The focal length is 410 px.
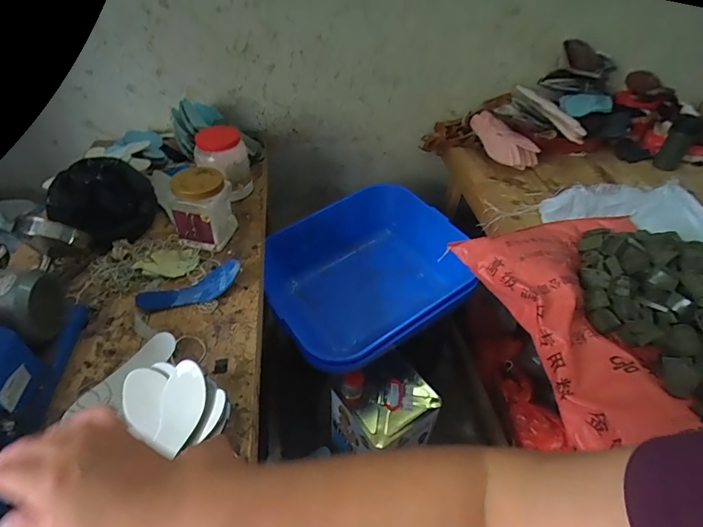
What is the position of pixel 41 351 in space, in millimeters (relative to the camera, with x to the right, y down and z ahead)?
(-546, 154, 727)

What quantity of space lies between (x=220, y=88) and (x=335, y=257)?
0.71 m

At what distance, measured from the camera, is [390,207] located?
1.39 meters

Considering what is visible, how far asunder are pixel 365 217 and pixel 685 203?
36.11 inches

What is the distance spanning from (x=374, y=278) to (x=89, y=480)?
1.18 metres

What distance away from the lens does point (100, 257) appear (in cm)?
101.8

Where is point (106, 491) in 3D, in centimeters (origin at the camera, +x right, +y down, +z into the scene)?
(-15.6, 14.5, 26.3)

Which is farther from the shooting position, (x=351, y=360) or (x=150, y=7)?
(x=150, y=7)

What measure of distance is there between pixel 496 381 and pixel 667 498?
1.39 m

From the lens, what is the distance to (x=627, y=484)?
22.5 centimetres

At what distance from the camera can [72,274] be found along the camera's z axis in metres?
0.99

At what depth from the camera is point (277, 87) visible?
4.653 ft

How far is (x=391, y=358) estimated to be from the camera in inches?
47.68

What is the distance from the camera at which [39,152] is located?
142.7 centimetres

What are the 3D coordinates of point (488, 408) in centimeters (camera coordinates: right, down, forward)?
(46.8, 49.6, 141.8)

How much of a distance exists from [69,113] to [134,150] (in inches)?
13.67

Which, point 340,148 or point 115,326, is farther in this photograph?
point 340,148

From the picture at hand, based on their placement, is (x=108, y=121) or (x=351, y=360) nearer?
(x=351, y=360)

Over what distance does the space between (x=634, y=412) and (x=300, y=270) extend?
96.1 centimetres

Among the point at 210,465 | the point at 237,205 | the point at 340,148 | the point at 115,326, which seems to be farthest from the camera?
the point at 340,148

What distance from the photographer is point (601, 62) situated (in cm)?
151.6

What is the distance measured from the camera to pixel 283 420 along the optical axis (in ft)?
4.50

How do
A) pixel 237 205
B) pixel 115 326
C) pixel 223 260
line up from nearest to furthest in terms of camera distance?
pixel 115 326, pixel 223 260, pixel 237 205
